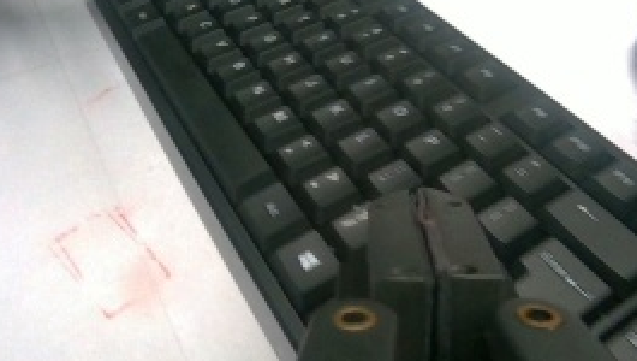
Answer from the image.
1. From the camera, how far is pixel (361, 172)?
A. 32.6 centimetres
B. 17.6 centimetres
B
2. From the camera, how far is pixel (27, 345)?
A. 16.7 centimetres
B. 8.6 centimetres
C. 32.7 centimetres
A
3. From the camera, how far is pixel (147, 251)?
A. 35.6 centimetres
B. 18.7 centimetres
B
4. From the camera, how far is pixel (128, 251)?
A. 18.8 centimetres
B. 11.0 centimetres
A
5. From the camera, how far is pixel (94, 212)?
A. 10.0 centimetres
B. 5.0 centimetres
C. 20.1 centimetres
C
6. From the camera, how far is pixel (590, 162)?
A. 8.0 centimetres
B. 16.4 centimetres
C. 33.9 centimetres
D. 69.9 centimetres
B
7. In three-dimensional space, how far apart are pixel (25, 128) and pixel (128, 251)?
A. 9.1 centimetres
B. 5.6 centimetres
C. 3.4 centimetres
A
